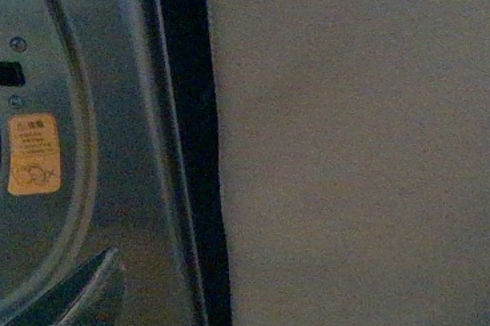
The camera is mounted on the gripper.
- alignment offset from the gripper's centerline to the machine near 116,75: 0.098 metres left, 0.042 metres down
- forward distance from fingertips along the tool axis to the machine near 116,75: 0.178 metres
